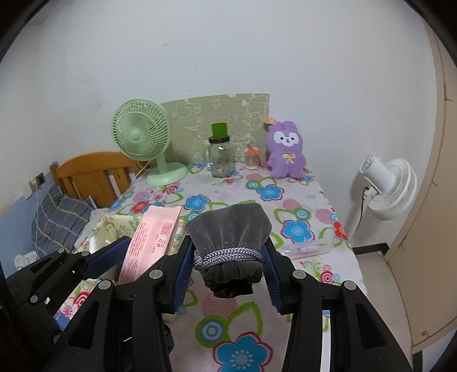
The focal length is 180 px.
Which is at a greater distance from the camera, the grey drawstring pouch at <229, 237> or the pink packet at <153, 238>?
the pink packet

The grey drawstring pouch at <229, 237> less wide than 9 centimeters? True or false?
true

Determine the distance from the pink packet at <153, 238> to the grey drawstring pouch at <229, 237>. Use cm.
8.0 centimeters

